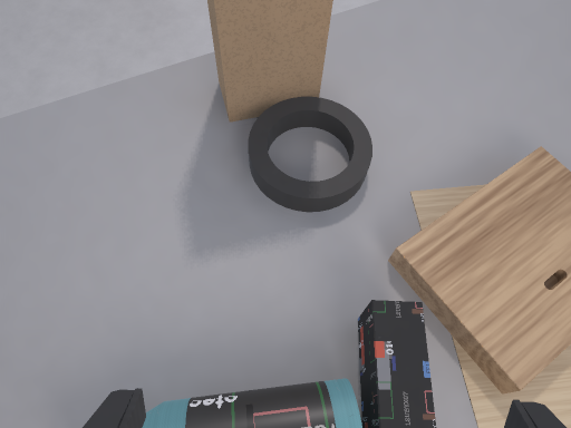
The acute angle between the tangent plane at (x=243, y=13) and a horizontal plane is 90°.
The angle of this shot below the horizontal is 63°.
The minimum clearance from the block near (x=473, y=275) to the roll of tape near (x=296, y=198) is 2.4 inches.
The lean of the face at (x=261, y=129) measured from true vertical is 90°.
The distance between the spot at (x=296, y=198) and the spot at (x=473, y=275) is 5.8 inches.
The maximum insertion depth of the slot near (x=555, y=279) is 0.5 inches.
